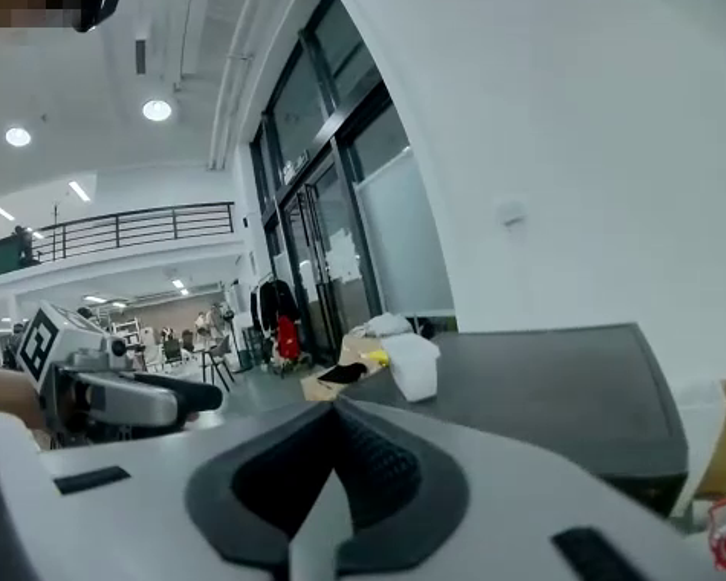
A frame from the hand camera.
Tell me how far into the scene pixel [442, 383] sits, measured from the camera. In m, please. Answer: 0.45 m
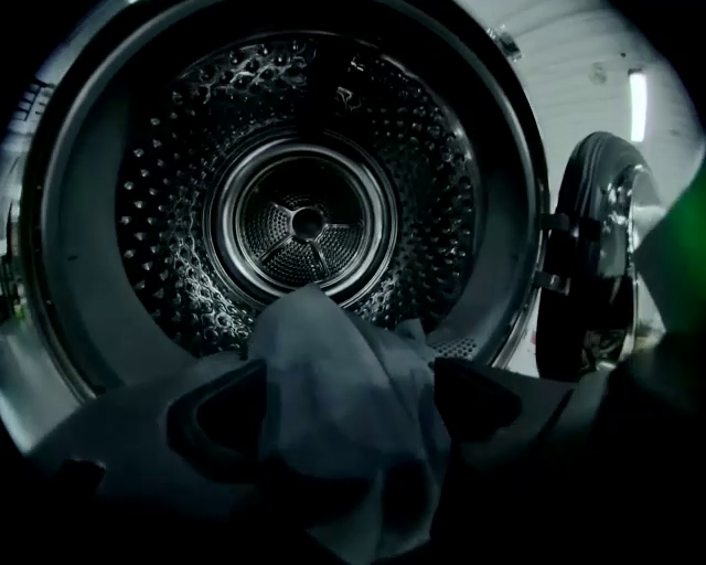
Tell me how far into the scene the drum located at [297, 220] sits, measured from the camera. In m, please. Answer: 0.47 m
